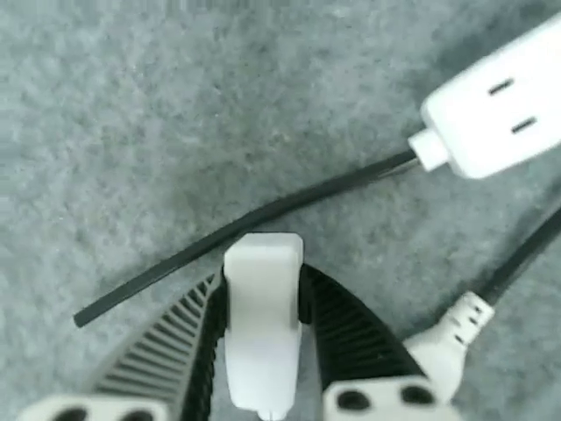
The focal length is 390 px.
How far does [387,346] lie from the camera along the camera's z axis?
90mm

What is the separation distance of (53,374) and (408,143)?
160 mm

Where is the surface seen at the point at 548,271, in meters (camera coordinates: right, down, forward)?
(0.085, 0.019, 0.125)

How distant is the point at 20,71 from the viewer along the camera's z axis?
14.3cm

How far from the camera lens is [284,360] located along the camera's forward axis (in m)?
0.127

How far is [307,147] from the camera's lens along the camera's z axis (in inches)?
5.29

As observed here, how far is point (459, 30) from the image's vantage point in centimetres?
12.3

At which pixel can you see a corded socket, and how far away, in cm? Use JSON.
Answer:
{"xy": [495, 110], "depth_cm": 11.3}

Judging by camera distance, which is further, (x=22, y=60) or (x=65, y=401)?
(x=22, y=60)

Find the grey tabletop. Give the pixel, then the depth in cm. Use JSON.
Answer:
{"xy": [131, 105], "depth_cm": 14.2}

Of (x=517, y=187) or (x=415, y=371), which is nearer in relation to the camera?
(x=415, y=371)

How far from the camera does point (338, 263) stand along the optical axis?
0.138m

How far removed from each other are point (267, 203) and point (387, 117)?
49mm

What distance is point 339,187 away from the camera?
13.1 cm

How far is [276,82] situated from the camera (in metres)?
0.133

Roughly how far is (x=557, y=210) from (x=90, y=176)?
160mm

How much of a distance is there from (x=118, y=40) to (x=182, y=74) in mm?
26

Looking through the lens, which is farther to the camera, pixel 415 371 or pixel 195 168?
pixel 195 168

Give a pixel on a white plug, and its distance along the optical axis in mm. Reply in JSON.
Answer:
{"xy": [263, 351], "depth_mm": 127}

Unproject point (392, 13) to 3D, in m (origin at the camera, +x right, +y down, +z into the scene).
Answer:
(0.036, -0.062, 0.125)
